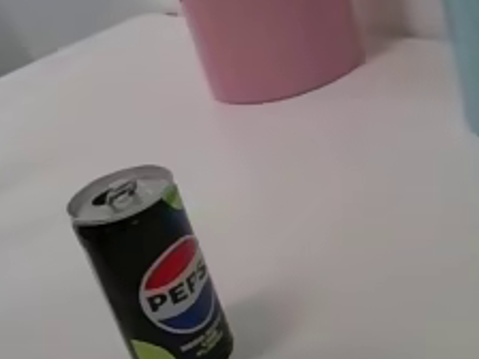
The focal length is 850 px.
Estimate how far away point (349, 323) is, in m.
0.432
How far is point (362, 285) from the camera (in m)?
0.461
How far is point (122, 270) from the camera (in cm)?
38.5
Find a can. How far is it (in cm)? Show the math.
Position in the image: (137, 238)
Opposite edges: (108, 297), (201, 259)
Size in pixels = sqrt((201 - 108)^2 + (297 - 259)^2) = 100 px
Physical size: about 4.7 cm
Depth = focal length * physical size / size in pixels = 850 * 4.7 / 100 = 40.0 cm
